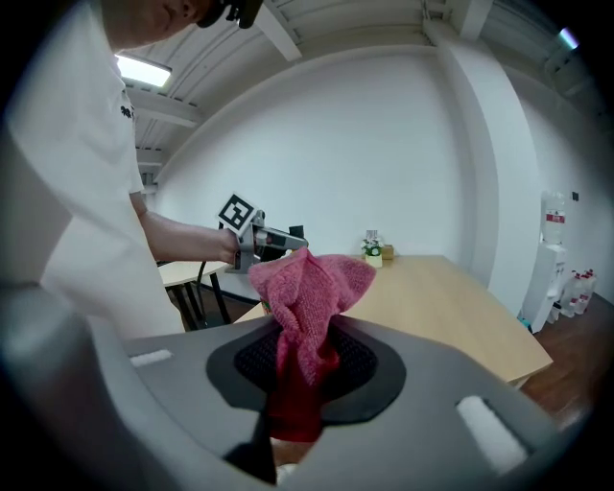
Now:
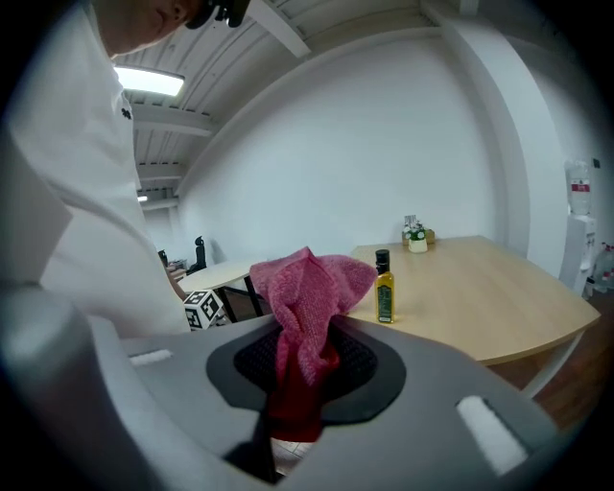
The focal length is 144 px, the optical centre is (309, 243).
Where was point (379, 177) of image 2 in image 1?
[346, 190]
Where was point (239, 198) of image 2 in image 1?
[214, 194]
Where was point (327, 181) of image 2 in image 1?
[297, 188]
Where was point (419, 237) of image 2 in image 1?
[374, 253]
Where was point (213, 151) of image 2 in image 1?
[196, 142]
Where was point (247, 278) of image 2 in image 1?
[213, 274]
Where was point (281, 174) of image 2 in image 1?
[255, 175]
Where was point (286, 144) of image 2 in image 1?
[263, 146]
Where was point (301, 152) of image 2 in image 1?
[277, 156]
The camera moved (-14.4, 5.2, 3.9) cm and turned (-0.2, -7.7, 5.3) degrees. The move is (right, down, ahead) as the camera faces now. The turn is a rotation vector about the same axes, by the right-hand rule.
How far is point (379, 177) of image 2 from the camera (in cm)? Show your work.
In image 1: (346, 190)
Lens distortion: too large to triangulate
Depth by eye ≈ 101.9 cm
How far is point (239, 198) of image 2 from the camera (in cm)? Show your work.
In image 1: (214, 194)
Lens distortion: too large to triangulate
Depth by eye ≈ 183.1 cm
